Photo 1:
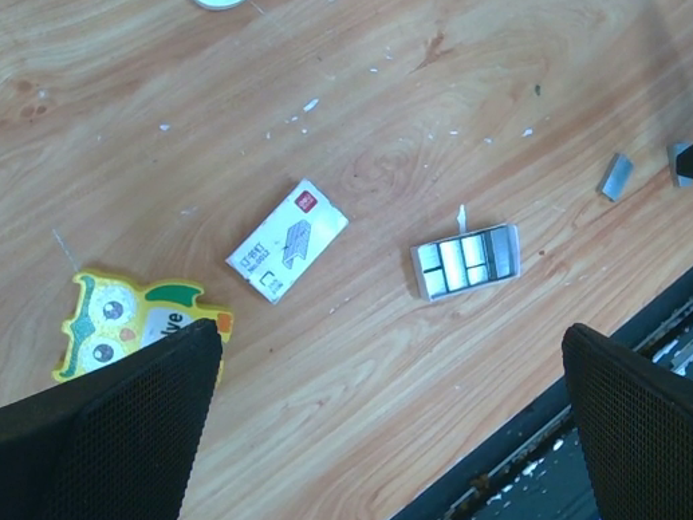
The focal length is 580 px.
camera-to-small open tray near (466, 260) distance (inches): 12.3
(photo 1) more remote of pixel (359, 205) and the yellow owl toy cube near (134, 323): pixel (359, 205)
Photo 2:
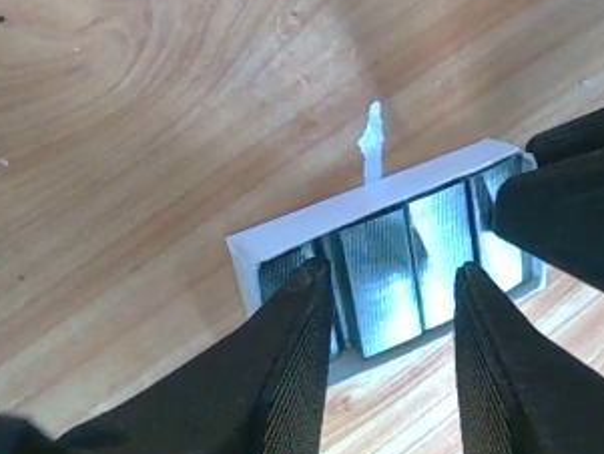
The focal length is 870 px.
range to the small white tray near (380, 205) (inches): 5.9
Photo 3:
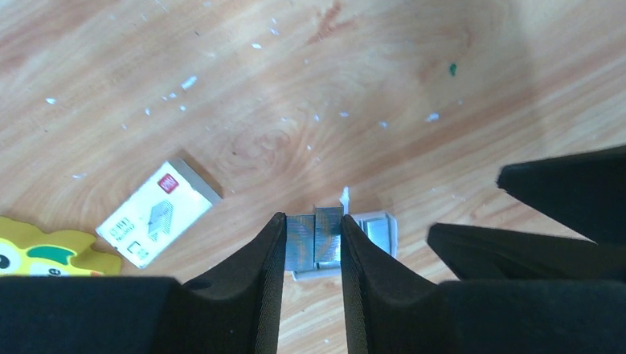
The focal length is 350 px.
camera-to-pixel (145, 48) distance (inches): 6.6
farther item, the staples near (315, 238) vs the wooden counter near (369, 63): wooden counter
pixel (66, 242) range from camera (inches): 7.1
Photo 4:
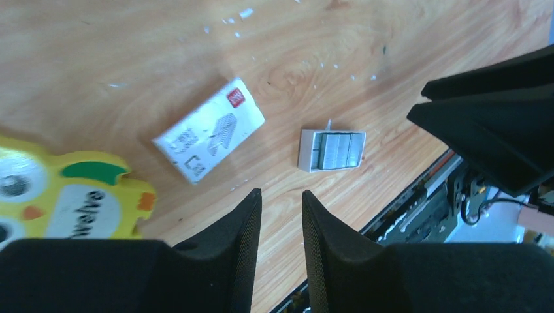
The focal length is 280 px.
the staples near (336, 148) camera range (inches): 8.3
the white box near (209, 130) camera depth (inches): 5.7
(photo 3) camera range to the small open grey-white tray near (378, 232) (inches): 7.3
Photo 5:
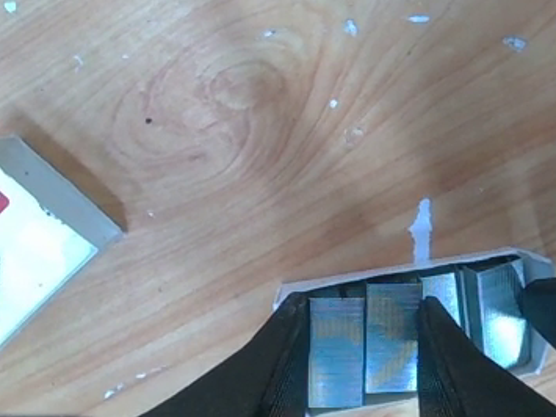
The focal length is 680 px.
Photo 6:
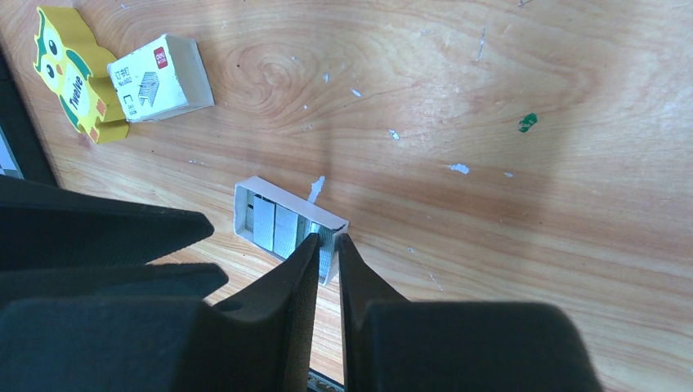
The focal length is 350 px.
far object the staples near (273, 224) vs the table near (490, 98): staples
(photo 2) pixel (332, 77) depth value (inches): 5.8
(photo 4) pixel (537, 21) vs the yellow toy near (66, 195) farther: pixel (537, 21)
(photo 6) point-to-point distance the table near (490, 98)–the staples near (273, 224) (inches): 4.1
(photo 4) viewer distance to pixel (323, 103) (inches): 8.3
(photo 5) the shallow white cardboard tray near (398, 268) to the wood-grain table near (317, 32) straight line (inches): 2.2
